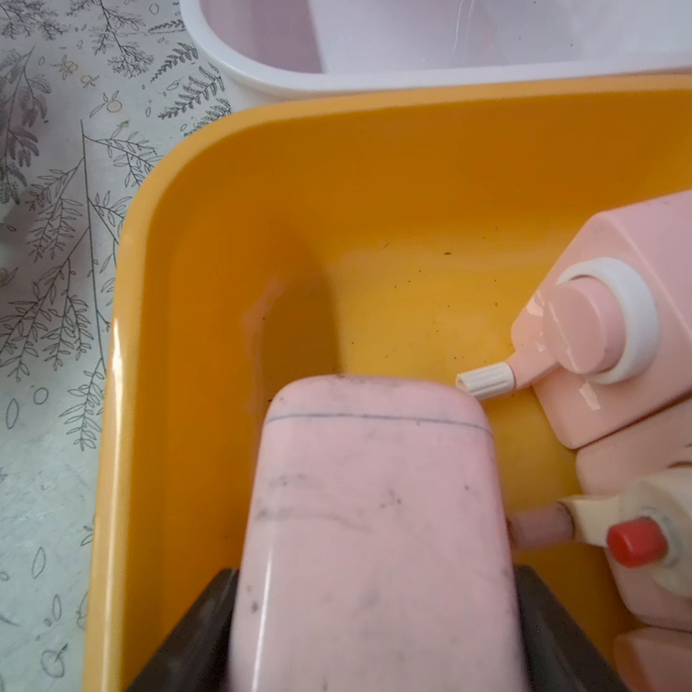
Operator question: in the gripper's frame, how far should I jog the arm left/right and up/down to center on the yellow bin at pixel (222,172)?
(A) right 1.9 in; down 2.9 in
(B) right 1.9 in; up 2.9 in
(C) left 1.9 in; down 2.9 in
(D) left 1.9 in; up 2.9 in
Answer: D
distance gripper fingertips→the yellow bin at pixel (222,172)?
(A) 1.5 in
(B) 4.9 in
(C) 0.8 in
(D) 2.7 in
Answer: B
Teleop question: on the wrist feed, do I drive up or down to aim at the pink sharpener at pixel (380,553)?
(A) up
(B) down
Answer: A
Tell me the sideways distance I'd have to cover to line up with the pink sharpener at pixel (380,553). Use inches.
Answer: Right 0.1 in.
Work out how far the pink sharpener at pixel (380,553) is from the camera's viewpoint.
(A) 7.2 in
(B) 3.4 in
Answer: B
